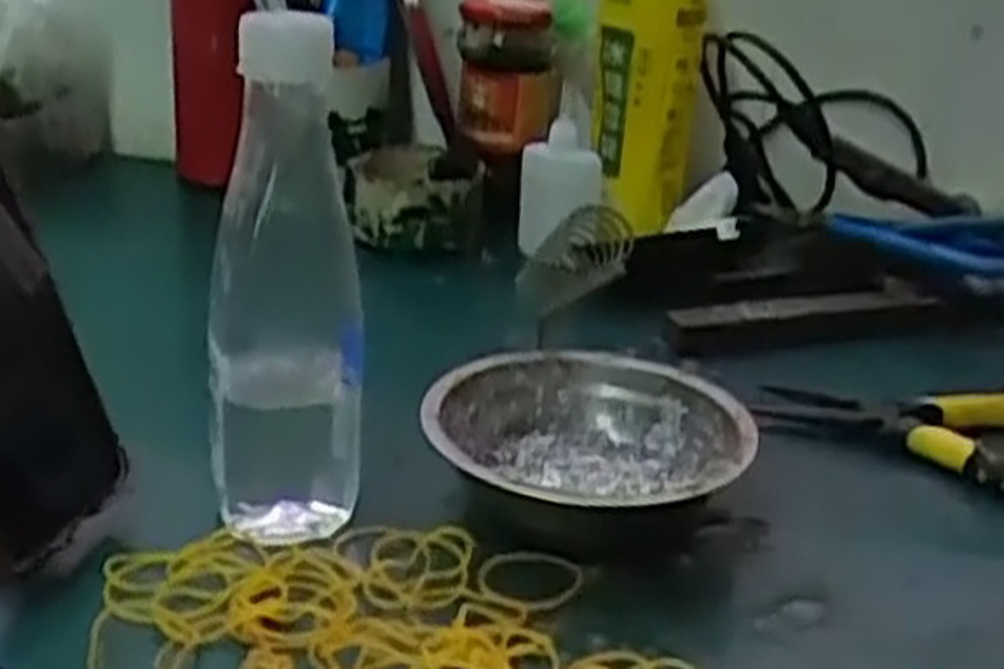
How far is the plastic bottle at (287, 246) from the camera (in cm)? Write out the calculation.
Edge pixels: (287, 10), (283, 544)
True size ~ 19.2 cm
Size in the image = sqrt((287 - 283)**2 + (544 - 10)**2) = 534 px
Focal length ~ 1310 px
Depth = focal length * true size / size in the image = 1310 * 19.2 / 534 = 47.1 cm
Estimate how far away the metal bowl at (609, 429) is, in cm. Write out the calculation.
Edge pixels: (420, 427), (757, 427)
True size ~ 13.0 cm
Size in the image = 757 - 420 = 337 px
Depth = focal length * true size / size in the image = 1310 * 13.0 / 337 = 50.5 cm
